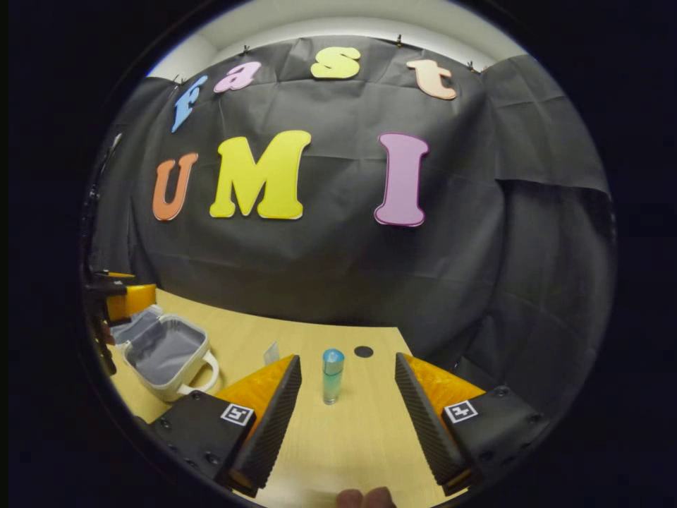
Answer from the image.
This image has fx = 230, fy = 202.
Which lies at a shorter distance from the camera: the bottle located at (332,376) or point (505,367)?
In the comparison between the bottle located at (332,376) and point (505,367), the closer to the camera is the bottle located at (332,376).
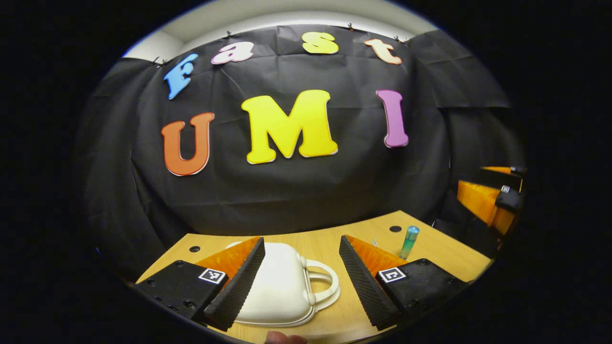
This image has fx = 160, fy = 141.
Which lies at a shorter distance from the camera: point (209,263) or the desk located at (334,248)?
In the comparison between point (209,263) and the desk located at (334,248), the closer to the camera is point (209,263).
